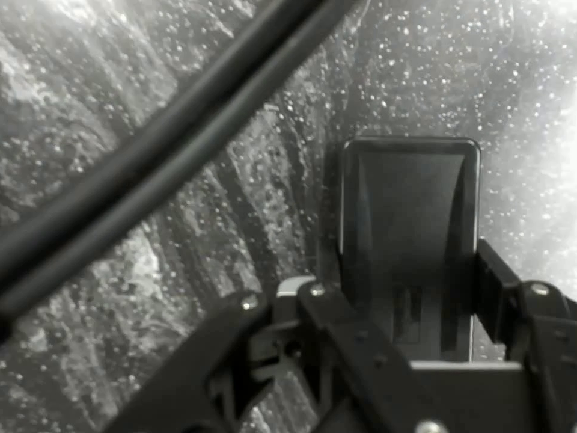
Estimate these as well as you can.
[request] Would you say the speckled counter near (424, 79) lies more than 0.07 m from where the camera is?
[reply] Yes
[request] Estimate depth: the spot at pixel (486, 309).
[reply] 0.14 m
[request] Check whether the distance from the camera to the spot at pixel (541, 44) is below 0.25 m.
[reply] Yes
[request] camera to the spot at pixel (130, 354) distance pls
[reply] 0.19 m
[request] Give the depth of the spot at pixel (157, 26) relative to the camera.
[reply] 0.17 m
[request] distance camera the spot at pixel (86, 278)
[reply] 0.18 m
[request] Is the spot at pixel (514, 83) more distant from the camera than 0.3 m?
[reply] No
